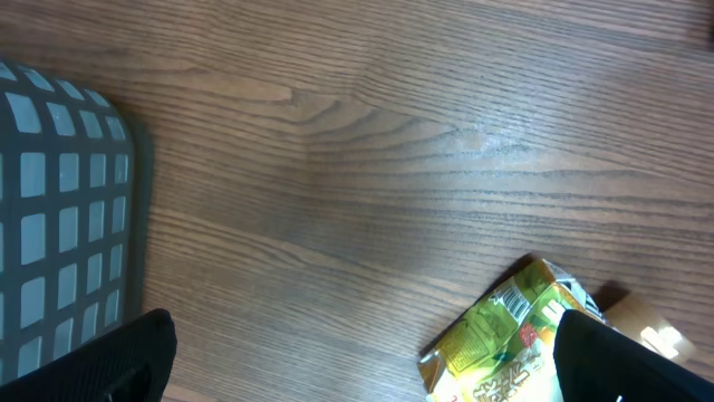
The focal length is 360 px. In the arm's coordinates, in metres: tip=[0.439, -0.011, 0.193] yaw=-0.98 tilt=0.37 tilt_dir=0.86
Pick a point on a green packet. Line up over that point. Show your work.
Green packet: pixel (486, 364)
Going straight down, the gripper lands at: (382, 219)
Error right in the picture ≈ 0.078 m
Error up in the picture ≈ -0.097 m
Picture right, in the arm's axes = (cos(yaw), sin(yaw)) = (cos(-0.98), sin(-0.98)) = (0.557, -0.830)
Picture up, in the arm's axes = (-sin(yaw), cos(yaw)) = (0.830, 0.557)
Move = error right · picture right + error up · picture up = 0.078 · (0.557, -0.830) + (-0.097) · (0.830, 0.557) = (-0.037, -0.119) m
Target = tip + move = (0.439, -0.011) + (-0.037, -0.119) = (0.402, -0.130) m
Length of the move = √((-0.037)² + (-0.119)²) = 0.125 m
Already lined up (within 0.02 m)? 0.125 ≥ 0.02, so no
